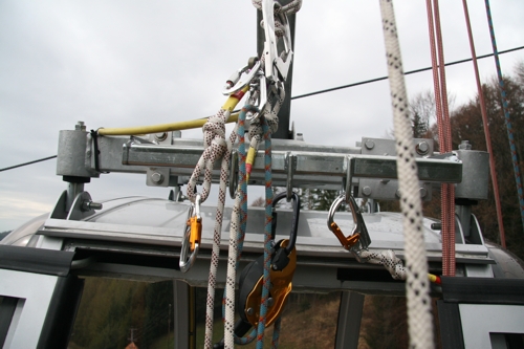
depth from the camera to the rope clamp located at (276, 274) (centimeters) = 79.9
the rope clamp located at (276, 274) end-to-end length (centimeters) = 21.6
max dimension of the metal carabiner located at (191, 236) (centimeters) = 11.0
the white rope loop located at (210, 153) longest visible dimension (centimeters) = 14.2
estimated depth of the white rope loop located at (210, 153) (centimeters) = 73.3
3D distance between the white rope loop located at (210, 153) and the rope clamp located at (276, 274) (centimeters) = 22.2
